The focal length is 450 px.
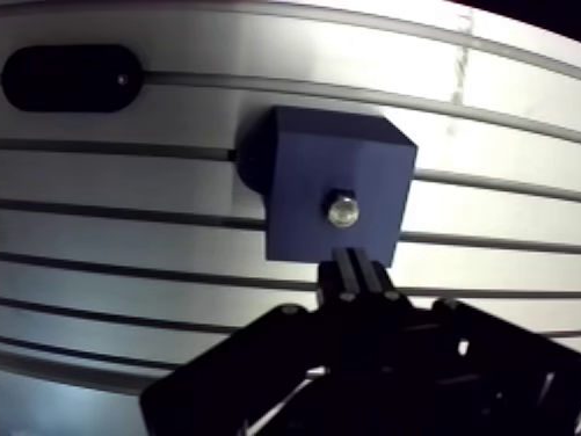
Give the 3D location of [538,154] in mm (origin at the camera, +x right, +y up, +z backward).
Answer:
(193, 49, -304)

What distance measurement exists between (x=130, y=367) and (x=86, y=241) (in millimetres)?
135

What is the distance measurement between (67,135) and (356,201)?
20.2cm

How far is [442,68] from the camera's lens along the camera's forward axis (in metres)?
0.275

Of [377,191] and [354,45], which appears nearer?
[377,191]

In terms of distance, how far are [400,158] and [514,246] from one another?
18.5 cm

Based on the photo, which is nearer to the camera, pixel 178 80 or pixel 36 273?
pixel 178 80

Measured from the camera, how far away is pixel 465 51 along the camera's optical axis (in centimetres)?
27.0

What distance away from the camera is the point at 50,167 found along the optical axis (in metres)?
0.290

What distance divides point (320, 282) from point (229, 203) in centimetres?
16.3

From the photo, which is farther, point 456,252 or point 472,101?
point 456,252

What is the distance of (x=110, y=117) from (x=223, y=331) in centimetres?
19.5

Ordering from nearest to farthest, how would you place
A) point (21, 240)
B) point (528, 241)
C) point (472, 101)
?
point (472, 101) < point (21, 240) < point (528, 241)

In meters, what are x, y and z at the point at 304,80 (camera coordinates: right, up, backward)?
(0.009, 0.088, -0.275)

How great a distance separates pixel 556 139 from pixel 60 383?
0.486 meters

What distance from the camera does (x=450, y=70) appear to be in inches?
10.84

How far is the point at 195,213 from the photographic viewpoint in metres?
0.316

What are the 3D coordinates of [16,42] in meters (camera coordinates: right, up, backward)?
(-0.187, 0.123, -0.247)

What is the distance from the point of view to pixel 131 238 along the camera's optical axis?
0.318 metres

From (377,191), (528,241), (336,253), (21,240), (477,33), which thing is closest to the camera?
(336,253)

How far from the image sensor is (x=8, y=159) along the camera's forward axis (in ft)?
0.931

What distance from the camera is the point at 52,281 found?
33.1 cm

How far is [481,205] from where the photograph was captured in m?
0.321
